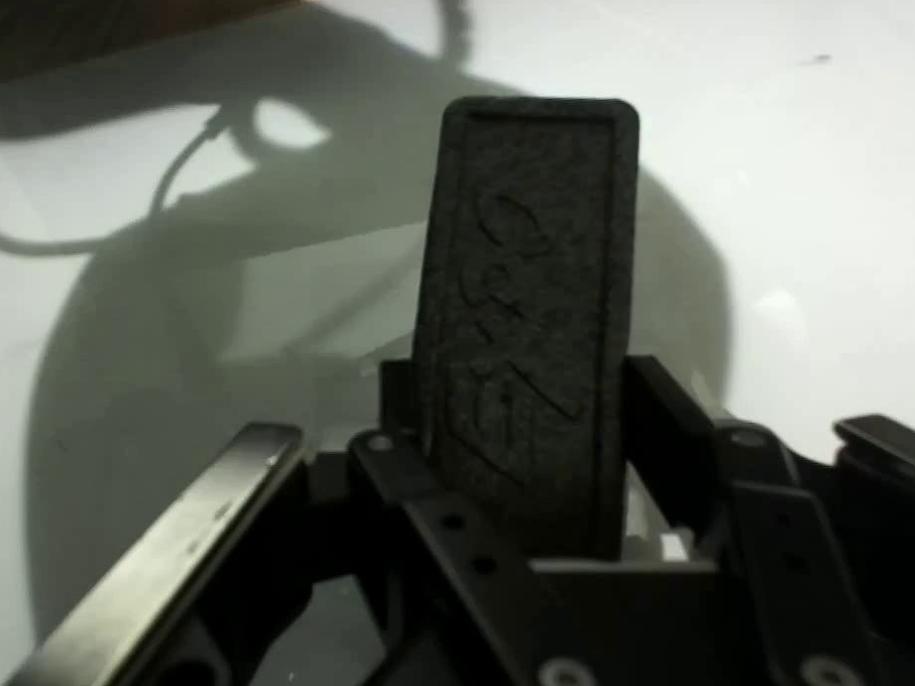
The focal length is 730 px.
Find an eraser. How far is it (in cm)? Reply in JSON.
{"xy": [530, 300], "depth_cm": 16.7}
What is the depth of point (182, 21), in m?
0.55
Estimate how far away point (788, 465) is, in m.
0.12
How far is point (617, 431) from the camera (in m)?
0.15
